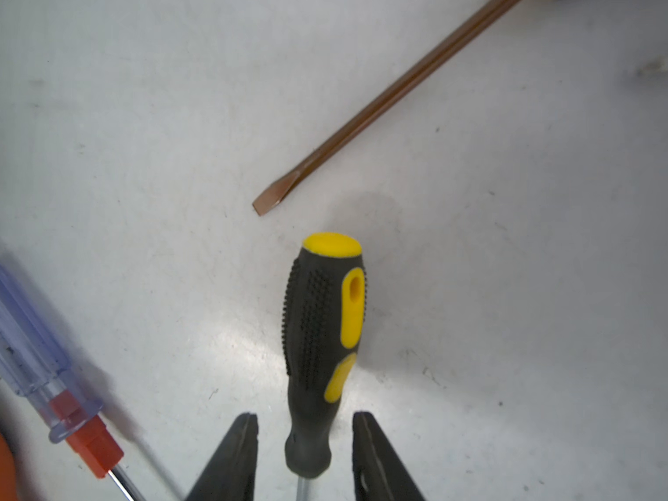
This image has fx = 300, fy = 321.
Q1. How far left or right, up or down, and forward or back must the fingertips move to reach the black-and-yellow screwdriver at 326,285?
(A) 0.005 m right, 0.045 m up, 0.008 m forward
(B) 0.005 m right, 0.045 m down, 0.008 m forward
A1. (A)

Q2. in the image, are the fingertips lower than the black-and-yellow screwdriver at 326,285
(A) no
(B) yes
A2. (B)

